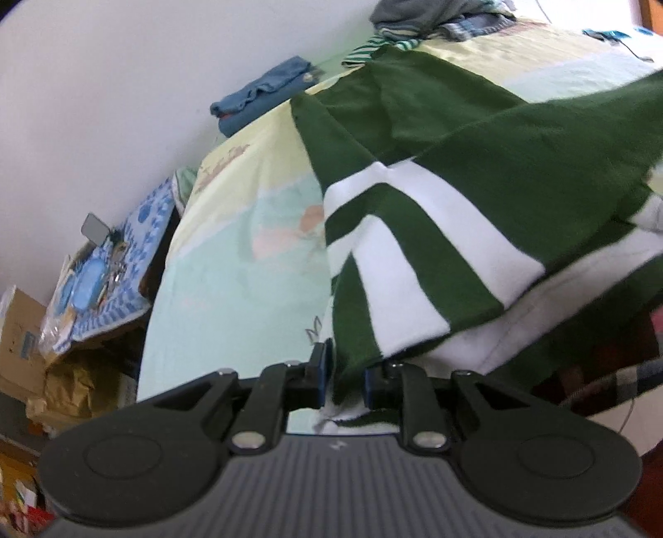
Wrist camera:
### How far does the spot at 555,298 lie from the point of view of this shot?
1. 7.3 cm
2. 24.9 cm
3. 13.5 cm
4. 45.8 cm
3

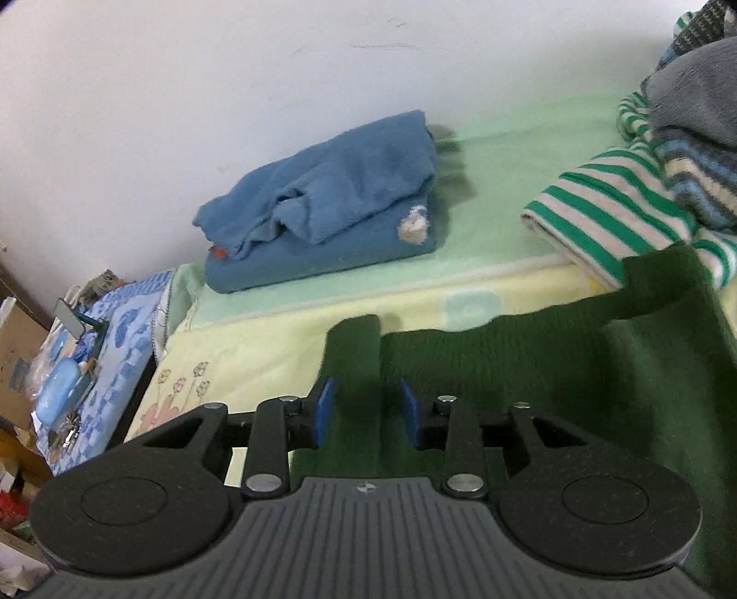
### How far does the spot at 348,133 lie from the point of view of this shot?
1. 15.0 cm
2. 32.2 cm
2

